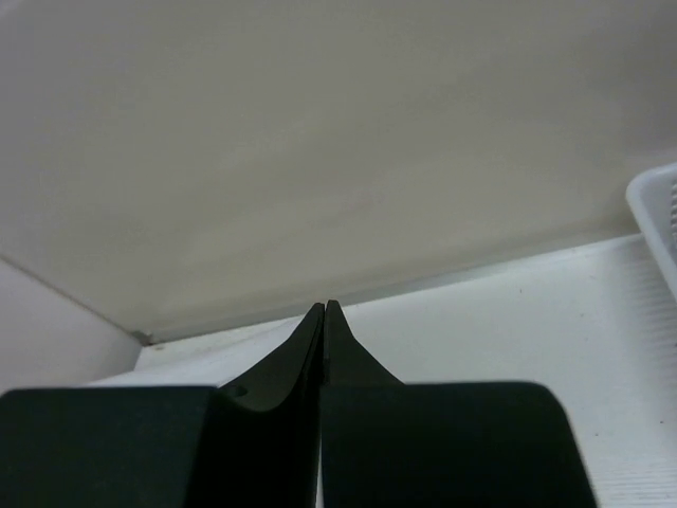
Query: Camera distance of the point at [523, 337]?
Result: The point at [523, 337] lies at roughly 0.525 m from the camera.
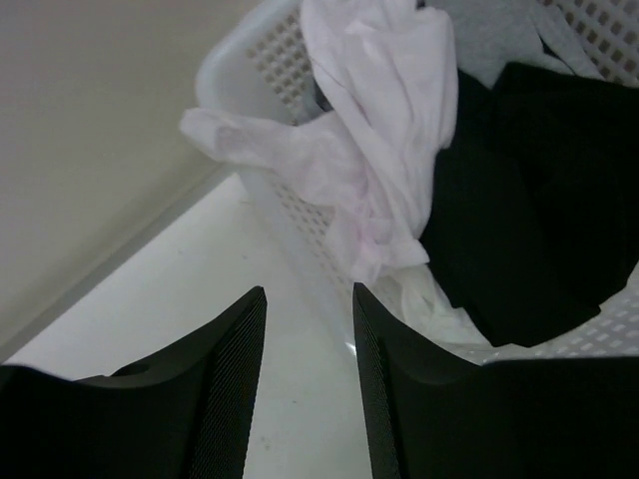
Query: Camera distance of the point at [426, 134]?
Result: The point at [426, 134] lies at roughly 0.240 m from the camera.
